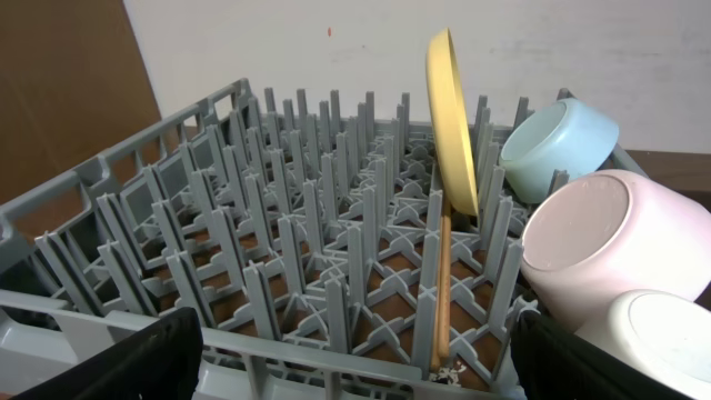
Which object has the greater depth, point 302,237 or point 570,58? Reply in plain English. Of point 302,237 and point 570,58, the more distant from the viewpoint is point 570,58.
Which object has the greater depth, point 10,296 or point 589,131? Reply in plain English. Of point 10,296 and point 589,131, the more distant from the viewpoint is point 589,131.
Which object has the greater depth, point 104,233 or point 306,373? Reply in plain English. Of point 104,233 and point 306,373, the more distant from the viewpoint is point 104,233.
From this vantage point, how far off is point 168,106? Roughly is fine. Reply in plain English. The camera is separated from point 168,106 by 27 inches.
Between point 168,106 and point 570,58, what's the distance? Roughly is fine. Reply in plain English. The direct distance between point 168,106 and point 570,58 works out to 27 inches.
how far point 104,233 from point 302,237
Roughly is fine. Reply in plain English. Point 104,233 and point 302,237 sit about 8 inches from each other.
